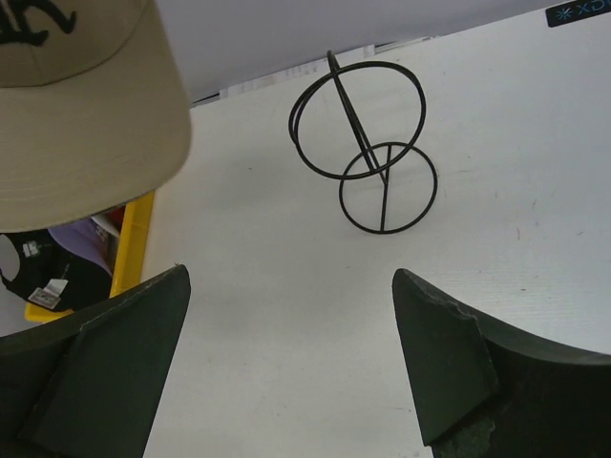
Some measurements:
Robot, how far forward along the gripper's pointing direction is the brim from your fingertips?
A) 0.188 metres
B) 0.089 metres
B)
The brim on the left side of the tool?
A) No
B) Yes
B)
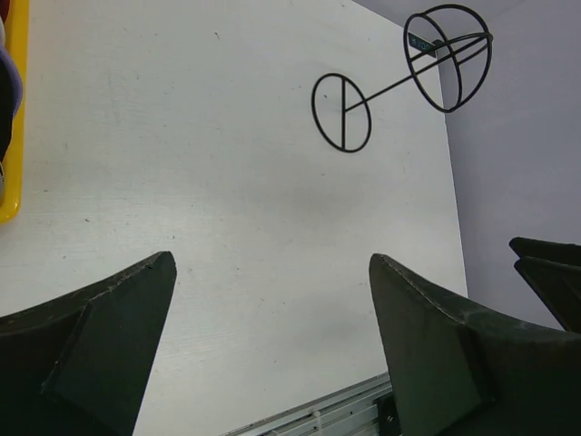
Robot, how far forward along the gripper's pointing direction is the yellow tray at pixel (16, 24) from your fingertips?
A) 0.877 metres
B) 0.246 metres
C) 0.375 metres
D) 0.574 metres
B)
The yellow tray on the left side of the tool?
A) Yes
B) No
A)
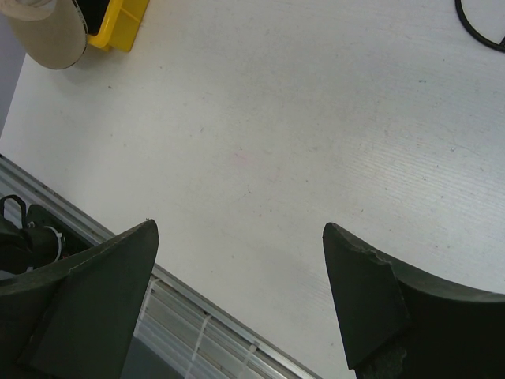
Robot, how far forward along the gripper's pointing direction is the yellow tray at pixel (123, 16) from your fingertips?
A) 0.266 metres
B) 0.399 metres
B)
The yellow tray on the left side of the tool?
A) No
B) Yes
B)
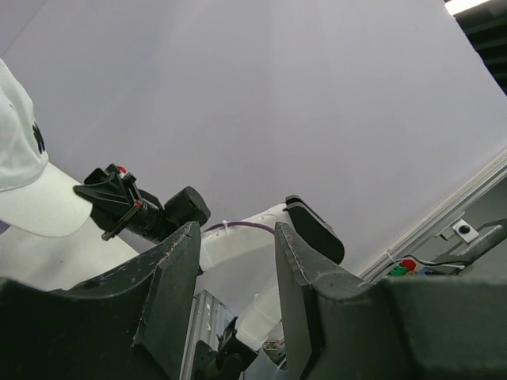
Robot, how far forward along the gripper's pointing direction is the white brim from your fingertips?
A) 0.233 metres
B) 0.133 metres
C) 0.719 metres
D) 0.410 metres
B)
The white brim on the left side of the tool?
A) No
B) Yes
B)
